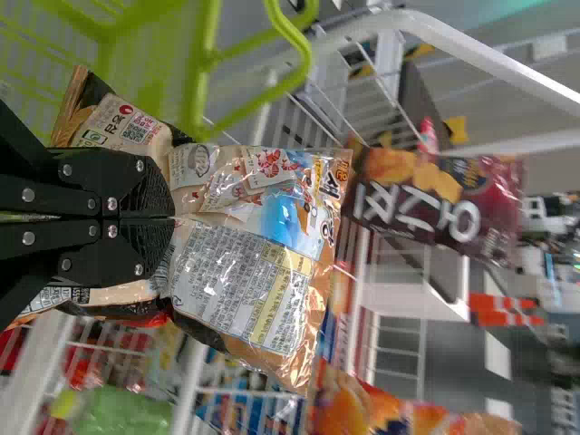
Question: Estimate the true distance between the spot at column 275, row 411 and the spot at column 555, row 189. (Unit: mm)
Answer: The distance of the spot at column 275, row 411 from the spot at column 555, row 189 is about 2096 millimeters.

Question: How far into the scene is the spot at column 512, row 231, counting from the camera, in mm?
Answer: The spot at column 512, row 231 is at a depth of 426 millimeters.

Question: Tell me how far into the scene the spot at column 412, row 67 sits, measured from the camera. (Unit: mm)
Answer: The estimated depth of the spot at column 412, row 67 from the camera is 1369 millimeters.

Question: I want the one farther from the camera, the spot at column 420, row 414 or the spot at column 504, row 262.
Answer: Of the spot at column 420, row 414 and the spot at column 504, row 262, the one with the larger depth is the spot at column 504, row 262.

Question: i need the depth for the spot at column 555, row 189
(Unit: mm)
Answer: The distance between the lens and the spot at column 555, row 189 is 1916 millimeters.

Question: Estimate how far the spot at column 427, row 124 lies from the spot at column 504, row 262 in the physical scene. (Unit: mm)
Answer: A string stretched from the spot at column 504, row 262 to the spot at column 427, row 124 would measure 1091 millimeters.

